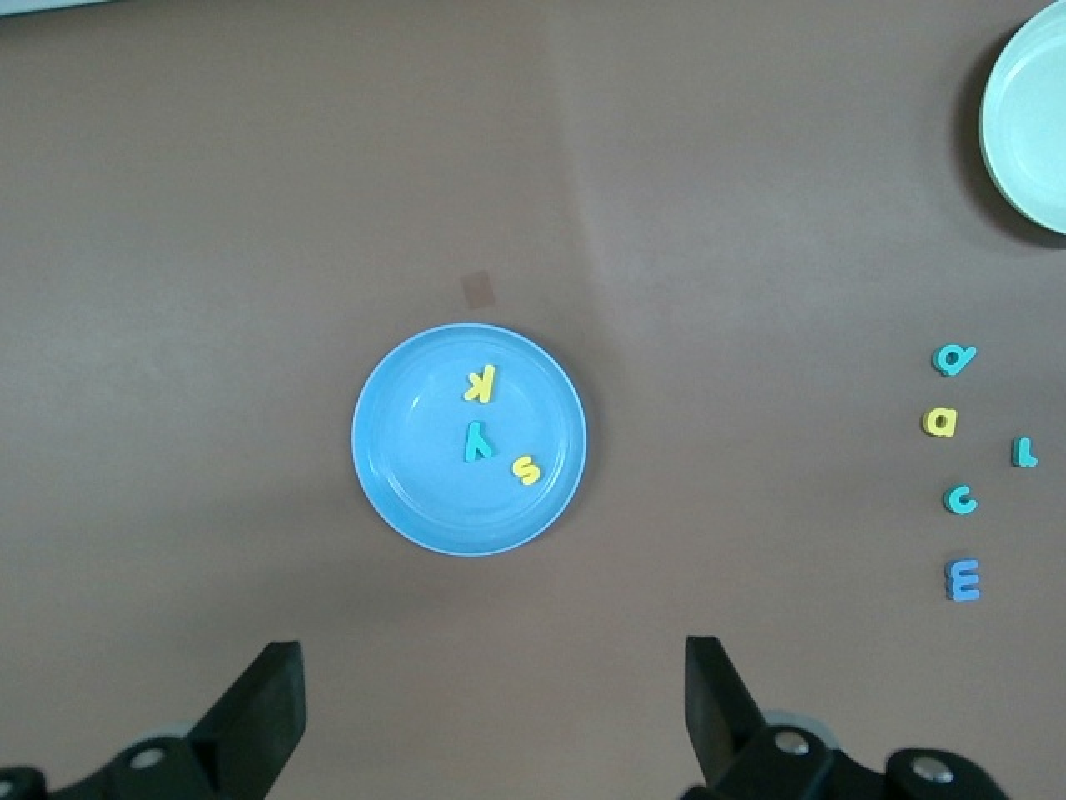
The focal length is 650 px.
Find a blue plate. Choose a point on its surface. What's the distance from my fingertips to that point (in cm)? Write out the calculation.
Where the fingertips would meet: pixel (497, 651), depth: about 16.4 cm
Blue plate: pixel (408, 484), depth: about 56.5 cm
Ahead = object depth - fingertip depth = 56.5 - 16.4 = 40.1 cm
Right of the fingertips: about -10.3 cm
Down from the fingertips: about 0.5 cm
Straight-line distance = sqrt(ahead^2 + right^2 + down^2) = sqrt(40.1^2 + (-10.3)^2 + 0.5^2) = 41.4 cm
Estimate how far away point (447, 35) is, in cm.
54.1
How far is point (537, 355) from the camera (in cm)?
54.4
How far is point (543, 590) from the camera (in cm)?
57.9
